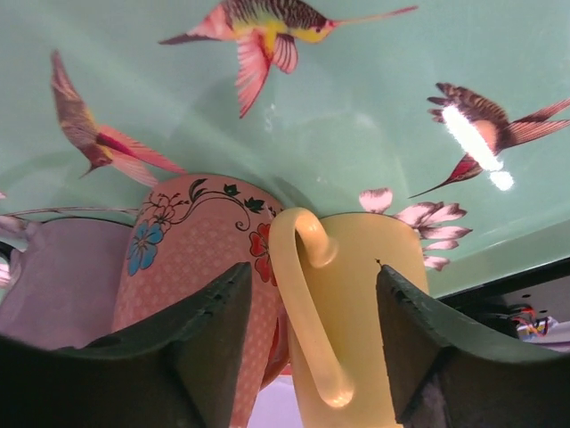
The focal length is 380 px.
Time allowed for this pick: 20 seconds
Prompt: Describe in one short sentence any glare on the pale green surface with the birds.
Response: There is a bright white reflection over the bird on the right.

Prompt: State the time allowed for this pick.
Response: 20 seconds

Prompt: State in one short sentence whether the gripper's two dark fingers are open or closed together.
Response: The two dark fingers are open, with a gap between them.

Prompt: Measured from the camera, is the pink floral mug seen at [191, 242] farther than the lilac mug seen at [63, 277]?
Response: No

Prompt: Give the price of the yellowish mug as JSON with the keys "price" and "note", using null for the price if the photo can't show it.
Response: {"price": null, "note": "The photo can't show the mug's price."}

